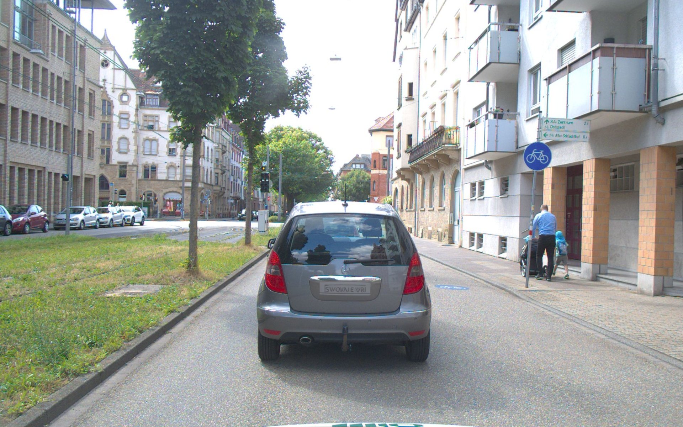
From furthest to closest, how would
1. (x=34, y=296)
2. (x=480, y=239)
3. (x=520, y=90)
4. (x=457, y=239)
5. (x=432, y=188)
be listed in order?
(x=432, y=188), (x=457, y=239), (x=480, y=239), (x=520, y=90), (x=34, y=296)

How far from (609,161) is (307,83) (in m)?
10.7

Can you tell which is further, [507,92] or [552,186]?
[507,92]

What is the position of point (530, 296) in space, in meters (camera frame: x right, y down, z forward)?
(3.63, 1.63, 11.38)

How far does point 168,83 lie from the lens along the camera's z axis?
35.9 feet

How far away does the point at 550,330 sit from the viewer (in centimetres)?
791

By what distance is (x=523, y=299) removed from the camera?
10877 millimetres

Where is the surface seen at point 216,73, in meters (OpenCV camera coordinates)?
(-2.54, -2.52, 11.16)

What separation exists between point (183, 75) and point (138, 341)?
6.15 metres

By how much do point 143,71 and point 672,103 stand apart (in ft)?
34.3

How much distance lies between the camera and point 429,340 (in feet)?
18.1

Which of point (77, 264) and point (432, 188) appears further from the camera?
point (432, 188)

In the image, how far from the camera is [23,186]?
124ft

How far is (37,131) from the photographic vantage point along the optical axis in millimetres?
39153

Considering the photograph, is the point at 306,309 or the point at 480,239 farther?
the point at 480,239

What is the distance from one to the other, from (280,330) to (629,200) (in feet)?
40.3

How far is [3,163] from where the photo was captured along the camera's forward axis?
35075 millimetres

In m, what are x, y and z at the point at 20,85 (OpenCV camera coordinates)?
(-20.90, -7.59, 36.70)

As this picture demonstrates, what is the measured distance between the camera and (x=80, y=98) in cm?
4664

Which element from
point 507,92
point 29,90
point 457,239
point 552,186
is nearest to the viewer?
point 552,186

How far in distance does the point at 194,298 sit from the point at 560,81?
9484 mm

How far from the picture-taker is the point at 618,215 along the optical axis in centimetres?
1528

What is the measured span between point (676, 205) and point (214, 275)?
10225 millimetres
